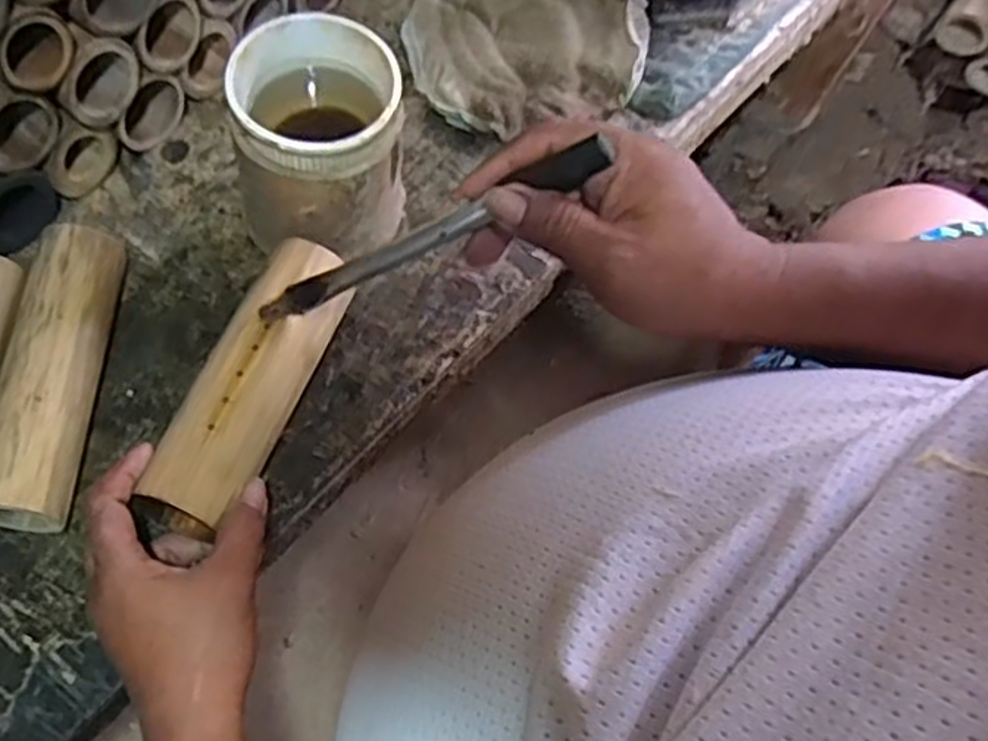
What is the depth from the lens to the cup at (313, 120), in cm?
52.5
